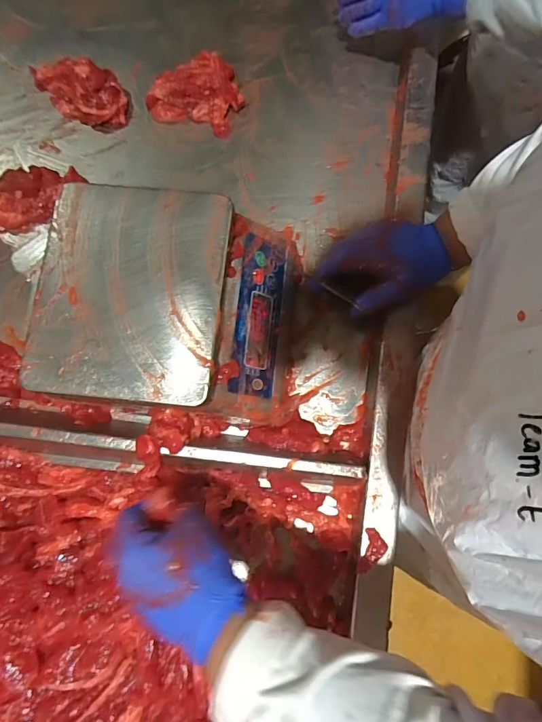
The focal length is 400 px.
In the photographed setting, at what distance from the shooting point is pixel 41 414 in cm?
47.8

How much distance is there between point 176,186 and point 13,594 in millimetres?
520

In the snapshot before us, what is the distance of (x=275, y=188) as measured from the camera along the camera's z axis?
1.815ft

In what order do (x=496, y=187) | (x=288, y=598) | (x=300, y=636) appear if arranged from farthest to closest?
(x=288, y=598) → (x=496, y=187) → (x=300, y=636)

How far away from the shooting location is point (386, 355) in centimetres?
47.5

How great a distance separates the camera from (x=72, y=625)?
0.421m

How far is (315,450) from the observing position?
0.462 metres

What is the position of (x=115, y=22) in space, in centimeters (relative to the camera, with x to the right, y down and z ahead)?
(-23.5, -51.3, 61.2)

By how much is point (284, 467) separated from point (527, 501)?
0.278 meters

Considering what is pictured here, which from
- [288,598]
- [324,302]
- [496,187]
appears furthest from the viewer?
[324,302]

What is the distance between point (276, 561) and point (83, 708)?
233 millimetres

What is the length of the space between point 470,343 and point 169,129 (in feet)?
1.726

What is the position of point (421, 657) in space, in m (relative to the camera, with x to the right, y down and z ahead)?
(0.410, 0.808, 1.101)

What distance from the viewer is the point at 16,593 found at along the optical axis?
414 mm

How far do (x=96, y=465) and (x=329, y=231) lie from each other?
419 millimetres

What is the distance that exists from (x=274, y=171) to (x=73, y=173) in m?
0.276

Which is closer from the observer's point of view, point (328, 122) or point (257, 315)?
point (257, 315)

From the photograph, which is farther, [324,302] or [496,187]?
[324,302]

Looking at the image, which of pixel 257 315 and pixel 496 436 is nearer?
pixel 496 436

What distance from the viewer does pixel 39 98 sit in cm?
59.8

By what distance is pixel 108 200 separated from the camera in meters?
0.426

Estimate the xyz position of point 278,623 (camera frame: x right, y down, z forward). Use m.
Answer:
(0.005, 0.178, 0.274)

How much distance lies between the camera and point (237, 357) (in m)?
0.438
